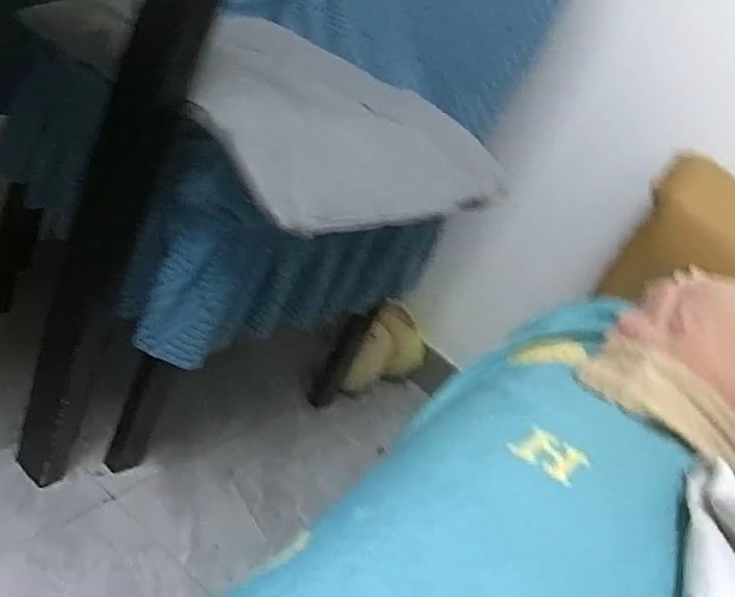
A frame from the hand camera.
Operator: Point to a dark table leg, then give the depth in millimetres. Answer "unknown" if you can't see it.
Robot: <132, 181>, 609 millimeters
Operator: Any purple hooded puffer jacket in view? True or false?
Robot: false
